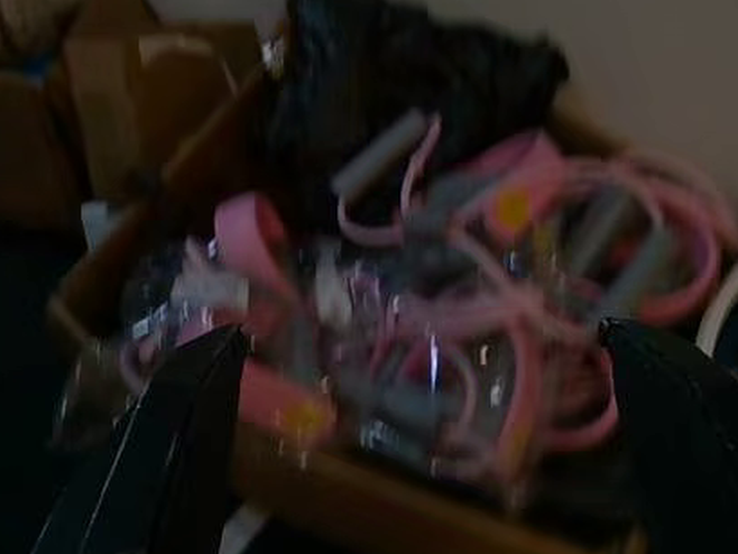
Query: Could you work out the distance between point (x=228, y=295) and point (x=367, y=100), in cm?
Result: 22.4 centimetres
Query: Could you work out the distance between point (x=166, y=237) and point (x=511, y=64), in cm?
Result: 35.2 centimetres
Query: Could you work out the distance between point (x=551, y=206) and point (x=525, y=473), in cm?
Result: 19.7 centimetres
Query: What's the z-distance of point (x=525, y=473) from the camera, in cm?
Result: 51.6 centimetres
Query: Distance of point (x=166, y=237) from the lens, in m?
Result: 0.651 metres
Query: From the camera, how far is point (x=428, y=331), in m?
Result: 0.567 metres
